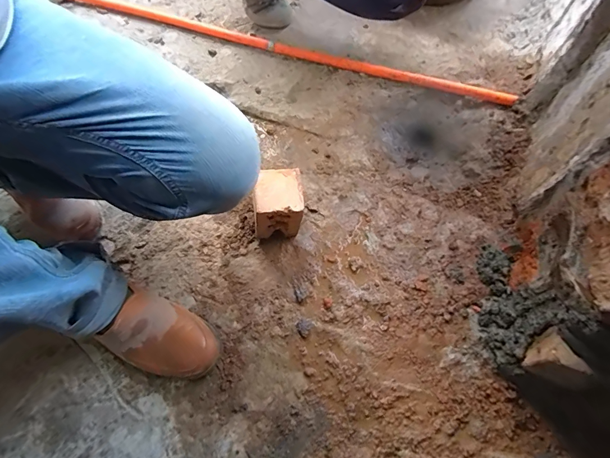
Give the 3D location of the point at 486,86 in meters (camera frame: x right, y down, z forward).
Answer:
(0.373, -0.292, 0.732)

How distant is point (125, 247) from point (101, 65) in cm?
31.2

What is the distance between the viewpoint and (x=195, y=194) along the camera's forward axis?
14.82 inches

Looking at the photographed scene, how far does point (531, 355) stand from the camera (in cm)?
44.8

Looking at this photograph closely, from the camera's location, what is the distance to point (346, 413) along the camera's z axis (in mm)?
479

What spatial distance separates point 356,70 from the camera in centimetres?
77.3

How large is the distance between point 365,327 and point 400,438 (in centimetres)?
14.6

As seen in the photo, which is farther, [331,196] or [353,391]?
[331,196]

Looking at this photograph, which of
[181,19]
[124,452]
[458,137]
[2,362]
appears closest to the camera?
[124,452]

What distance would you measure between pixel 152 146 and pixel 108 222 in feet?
1.023

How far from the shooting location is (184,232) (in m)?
0.594

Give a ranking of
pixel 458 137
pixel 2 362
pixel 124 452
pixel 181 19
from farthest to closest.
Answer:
pixel 181 19 > pixel 458 137 > pixel 2 362 > pixel 124 452

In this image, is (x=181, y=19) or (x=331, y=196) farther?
(x=181, y=19)

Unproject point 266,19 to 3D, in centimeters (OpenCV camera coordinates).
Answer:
(-9.1, -49.3, 83.8)

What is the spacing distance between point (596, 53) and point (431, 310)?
43.2 centimetres

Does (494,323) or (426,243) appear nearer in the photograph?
(494,323)

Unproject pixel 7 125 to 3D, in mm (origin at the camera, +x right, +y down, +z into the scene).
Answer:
(-270, -94, 322)

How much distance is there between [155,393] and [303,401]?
20.5 cm

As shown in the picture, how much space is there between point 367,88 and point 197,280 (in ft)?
1.740

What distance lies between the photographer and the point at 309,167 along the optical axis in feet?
2.265

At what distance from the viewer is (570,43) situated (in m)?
0.612

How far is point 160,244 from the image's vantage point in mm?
585

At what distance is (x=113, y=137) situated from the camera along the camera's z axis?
13.73 inches
